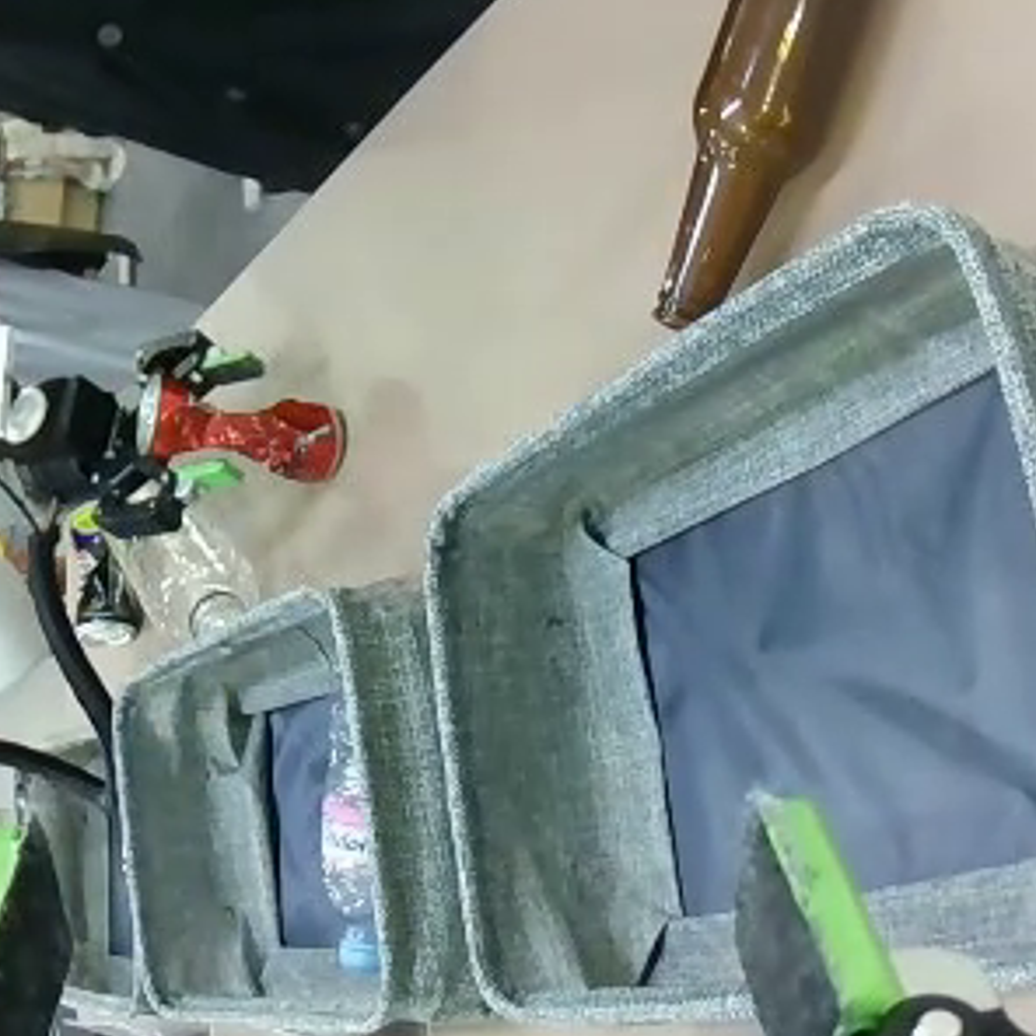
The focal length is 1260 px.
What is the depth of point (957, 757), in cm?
39.5
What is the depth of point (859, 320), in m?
0.404
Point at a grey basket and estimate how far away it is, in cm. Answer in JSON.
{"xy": [351, 645], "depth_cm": 59.9}
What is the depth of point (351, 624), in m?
0.604
